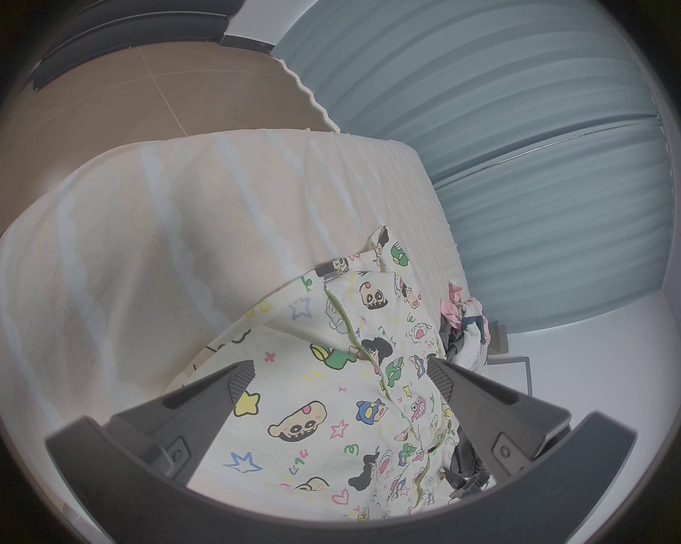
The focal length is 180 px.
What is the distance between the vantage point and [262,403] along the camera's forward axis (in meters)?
0.108

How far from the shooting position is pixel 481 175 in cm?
89.3

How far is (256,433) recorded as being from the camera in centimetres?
9.7

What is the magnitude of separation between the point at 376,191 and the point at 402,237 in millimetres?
115

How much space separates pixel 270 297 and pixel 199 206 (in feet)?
0.307

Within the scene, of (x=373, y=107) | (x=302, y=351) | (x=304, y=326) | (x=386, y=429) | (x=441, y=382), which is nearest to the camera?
(x=441, y=382)

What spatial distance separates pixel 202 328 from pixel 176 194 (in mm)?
102

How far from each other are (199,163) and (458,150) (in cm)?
131.5

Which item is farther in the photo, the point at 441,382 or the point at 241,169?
the point at 241,169

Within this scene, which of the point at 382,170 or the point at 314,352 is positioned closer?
the point at 314,352

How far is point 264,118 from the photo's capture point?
0.720 meters

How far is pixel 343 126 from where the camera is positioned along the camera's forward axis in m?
1.125

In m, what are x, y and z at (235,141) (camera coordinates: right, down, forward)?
(-0.109, -0.137, 0.152)

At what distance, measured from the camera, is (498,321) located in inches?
57.77

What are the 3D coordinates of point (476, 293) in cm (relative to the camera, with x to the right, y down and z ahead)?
(123.3, 19.3, 141.4)

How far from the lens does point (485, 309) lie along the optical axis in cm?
146.4

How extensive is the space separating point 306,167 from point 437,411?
0.535 meters

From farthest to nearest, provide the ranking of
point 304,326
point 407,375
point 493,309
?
point 493,309 > point 407,375 > point 304,326

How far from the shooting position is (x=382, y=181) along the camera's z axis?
396 millimetres

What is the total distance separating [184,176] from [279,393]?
186 mm

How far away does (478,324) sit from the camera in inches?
20.36

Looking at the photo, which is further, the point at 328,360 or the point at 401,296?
the point at 401,296

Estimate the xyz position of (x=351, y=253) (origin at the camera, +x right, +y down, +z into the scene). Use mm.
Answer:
(16, -25, 249)
